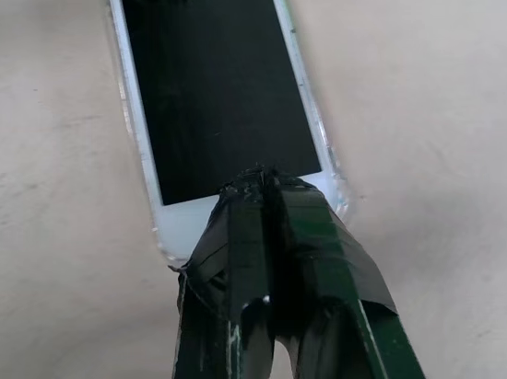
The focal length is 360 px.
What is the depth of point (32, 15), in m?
0.108
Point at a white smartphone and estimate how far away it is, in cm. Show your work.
Position in the image: (220, 102)
Edges: (126, 105), (297, 51)
Apparent size = √((297 - 126)² + (105 - 51)²) = 179 px
Actual size ≈ 5.3 cm
Distance from the camera = focal length × actual size / apparent size = 360 × 5.3 / 179 = 10.7 cm
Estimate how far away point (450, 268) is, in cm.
10.1
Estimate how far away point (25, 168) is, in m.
0.101
